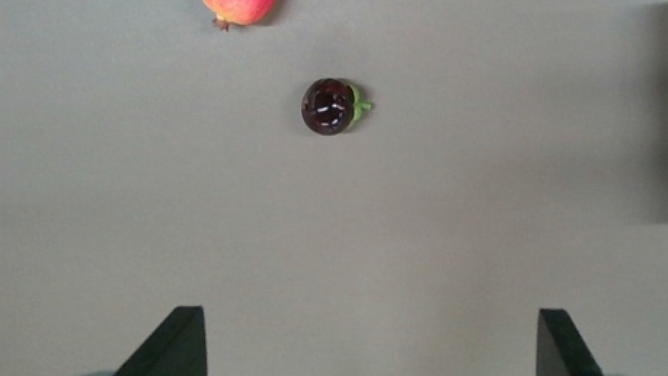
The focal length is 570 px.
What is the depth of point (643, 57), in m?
0.622
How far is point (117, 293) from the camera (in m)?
0.709
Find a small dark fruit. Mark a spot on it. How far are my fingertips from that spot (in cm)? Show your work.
Where the fingertips would meet: pixel (370, 339), depth ≈ 16.4 cm
Small dark fruit: pixel (332, 104), depth ≈ 59.7 cm
Ahead = object depth - fingertip depth = 59.7 - 16.4 = 43.3 cm
Right of the fingertips ≈ -6.8 cm
Down from the fingertips ≈ -8.5 cm
Total distance = sqrt(ahead^2 + right^2 + down^2) = sqrt(43.3^2 + (-6.8)^2 + (-8.5)^2) = 44.6 cm
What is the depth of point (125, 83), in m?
0.657
